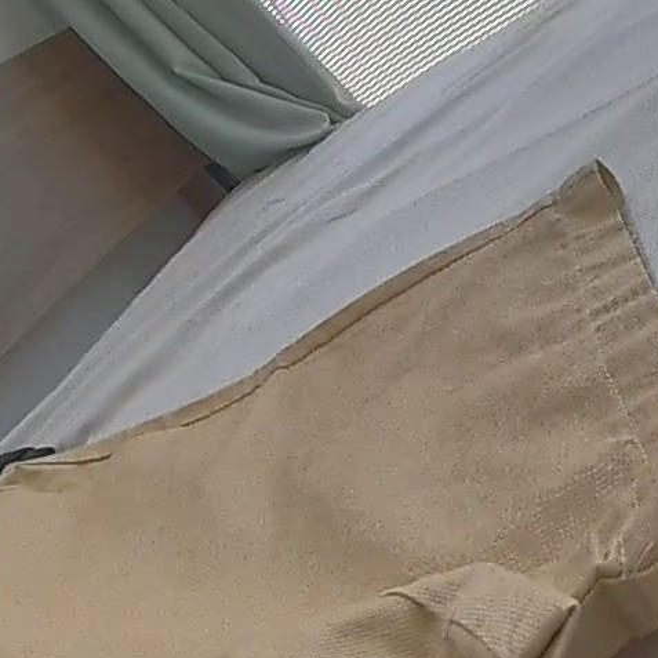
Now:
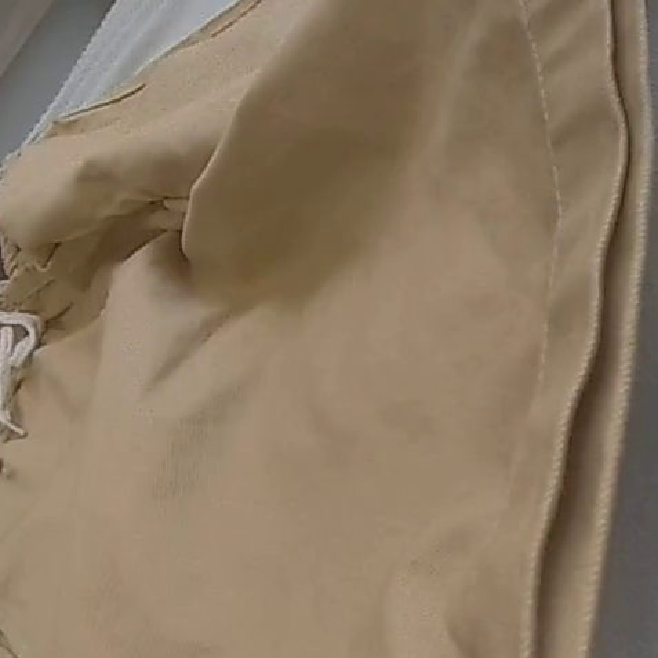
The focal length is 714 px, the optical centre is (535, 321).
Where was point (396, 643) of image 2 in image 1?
out of view
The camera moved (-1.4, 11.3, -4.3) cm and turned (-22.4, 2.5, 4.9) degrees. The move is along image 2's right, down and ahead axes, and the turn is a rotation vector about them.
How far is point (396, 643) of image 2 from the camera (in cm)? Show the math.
Match in image 1: out of view, so can't triangulate
Depth by eye ≈ 11.3 cm
